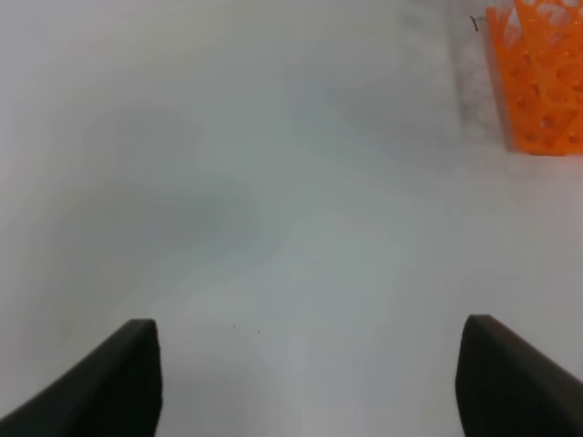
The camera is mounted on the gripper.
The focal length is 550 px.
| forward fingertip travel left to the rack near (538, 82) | 33.1 centimetres |
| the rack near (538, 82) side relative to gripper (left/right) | right |
